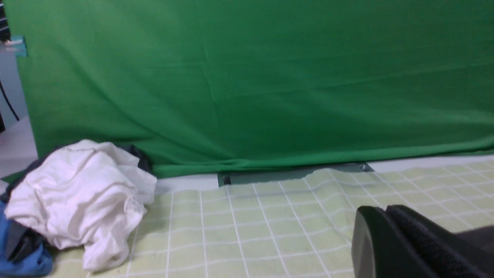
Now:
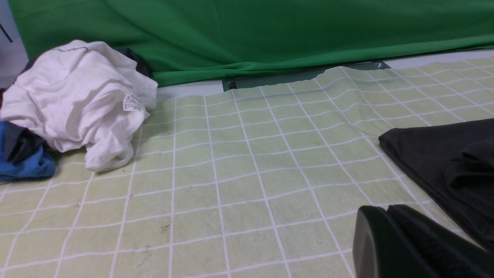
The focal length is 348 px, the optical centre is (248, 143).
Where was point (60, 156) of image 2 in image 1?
[57, 252]
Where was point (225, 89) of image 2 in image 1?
[220, 185]
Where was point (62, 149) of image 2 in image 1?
[61, 246]
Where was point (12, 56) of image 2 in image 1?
[17, 136]
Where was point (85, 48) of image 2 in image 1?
[93, 150]
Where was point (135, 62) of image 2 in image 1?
[137, 159]
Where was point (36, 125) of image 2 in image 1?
[39, 223]
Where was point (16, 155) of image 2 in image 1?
[17, 254]
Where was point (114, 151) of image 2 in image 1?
[111, 253]
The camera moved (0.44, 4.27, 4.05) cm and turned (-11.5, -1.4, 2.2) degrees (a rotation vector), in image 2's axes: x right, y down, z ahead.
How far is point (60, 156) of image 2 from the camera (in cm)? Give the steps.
In image 1: (57, 252)
Lens distortion: small
Corrected for the turn = (57, 252) rotated by (11.5, 1.4, -2.2) degrees = (78, 185)
Shift in y = 185 - 156 = 29 px
Pixels from centre = 185 - 143 = 42 px
Depth = (focal length * move down - pixels from centre * move ahead) / shift = (348 * 4.27 - 42 * 4.05) / 29 = (1485.96 - 170.1) / 29 = 1315.86 / 29 = 45.4 cm
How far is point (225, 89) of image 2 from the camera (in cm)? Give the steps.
In image 1: (220, 185)
Lens distortion: small
Corrected for the turn = (220, 185) rotated by (11.5, 1.4, -2.2) degrees = (229, 116)
Shift in y = 116 - 89 = 27 px
Pixels from centre = 116 - 143 = -27 px
Depth = (focal length * move down - pixels from centre * move ahead) / shift = (348 * 4.27 - (-27) * 4.05) / 27 = (1485.96 - (-109.35)) / 27 = 1595.31 / 27 = 59.1 cm
